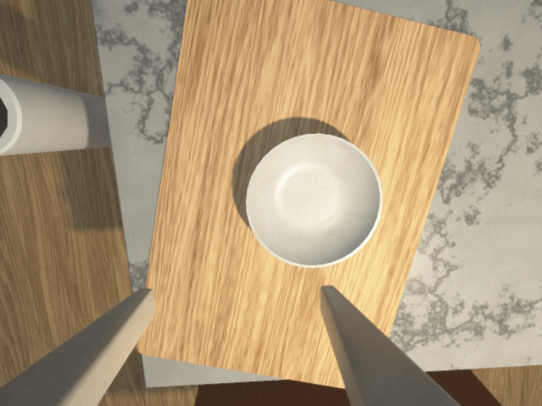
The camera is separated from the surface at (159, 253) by 39.7 centimeters.
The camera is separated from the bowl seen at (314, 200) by 38.4 centimeters.
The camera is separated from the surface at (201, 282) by 40.6 centimeters.
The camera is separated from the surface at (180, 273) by 40.3 centimeters.
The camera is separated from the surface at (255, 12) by 34.5 centimeters.
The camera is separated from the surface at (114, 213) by 99.7 centimeters.
